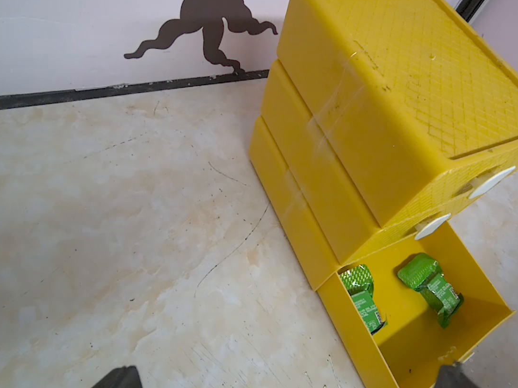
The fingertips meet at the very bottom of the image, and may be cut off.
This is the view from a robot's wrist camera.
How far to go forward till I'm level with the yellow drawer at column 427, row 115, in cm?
16.8

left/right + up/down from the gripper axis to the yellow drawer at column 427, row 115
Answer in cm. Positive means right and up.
(10.4, 3.9)

